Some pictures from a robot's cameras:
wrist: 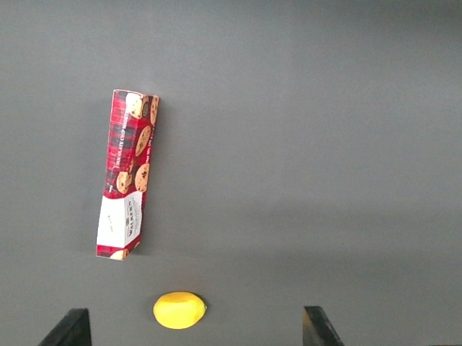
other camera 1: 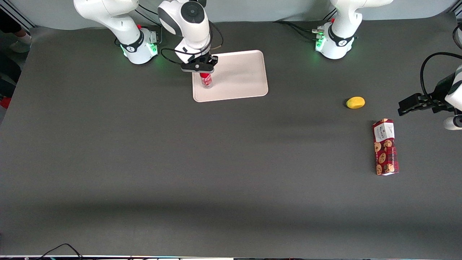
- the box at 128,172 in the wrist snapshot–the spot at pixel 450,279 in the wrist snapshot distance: 21.6 inches
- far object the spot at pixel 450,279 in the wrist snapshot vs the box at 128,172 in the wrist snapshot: the spot at pixel 450,279 in the wrist snapshot
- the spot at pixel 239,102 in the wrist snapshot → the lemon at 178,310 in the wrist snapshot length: 12.9 inches
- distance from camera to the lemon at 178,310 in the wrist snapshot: 21.7 inches
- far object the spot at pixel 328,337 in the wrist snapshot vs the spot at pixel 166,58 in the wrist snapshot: the spot at pixel 166,58 in the wrist snapshot
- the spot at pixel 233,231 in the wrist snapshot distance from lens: 22.8 inches
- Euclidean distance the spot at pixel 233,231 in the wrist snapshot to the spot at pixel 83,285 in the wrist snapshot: 10.2 inches
